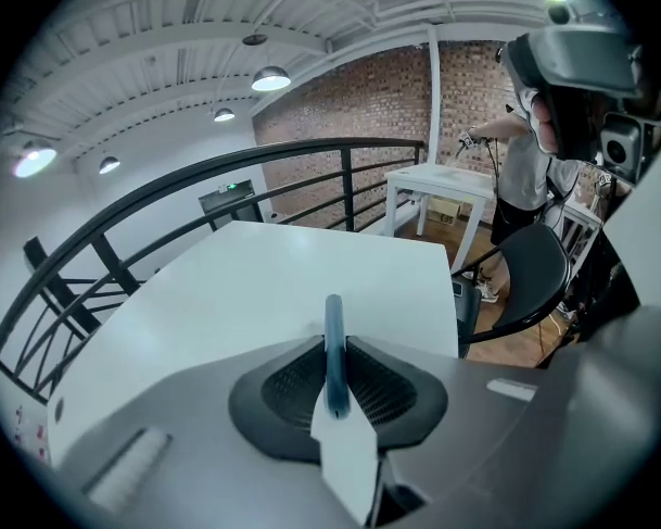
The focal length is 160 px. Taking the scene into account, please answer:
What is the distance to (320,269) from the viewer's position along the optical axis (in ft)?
0.861

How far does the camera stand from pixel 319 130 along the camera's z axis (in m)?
2.752

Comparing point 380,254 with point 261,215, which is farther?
point 261,215

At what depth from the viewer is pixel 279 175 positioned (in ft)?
14.925

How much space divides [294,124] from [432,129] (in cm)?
311.1

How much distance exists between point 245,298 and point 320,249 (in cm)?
15.6

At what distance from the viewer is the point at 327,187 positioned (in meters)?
3.451

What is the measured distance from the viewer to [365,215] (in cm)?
307.8

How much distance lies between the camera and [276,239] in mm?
360

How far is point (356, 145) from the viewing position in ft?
3.240

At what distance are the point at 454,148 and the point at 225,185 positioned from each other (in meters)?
5.843

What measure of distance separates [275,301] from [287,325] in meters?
0.045

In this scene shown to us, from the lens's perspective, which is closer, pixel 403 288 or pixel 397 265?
pixel 403 288

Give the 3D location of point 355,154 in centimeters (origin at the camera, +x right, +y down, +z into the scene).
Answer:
(44.6, -199.4, 261.4)

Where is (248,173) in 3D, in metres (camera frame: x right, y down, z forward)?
(-2.798, -3.047, 4.761)

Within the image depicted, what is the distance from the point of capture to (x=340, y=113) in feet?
7.400

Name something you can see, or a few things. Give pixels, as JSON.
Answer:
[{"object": "utility knife", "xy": [335, 362]}]

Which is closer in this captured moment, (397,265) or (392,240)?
(397,265)
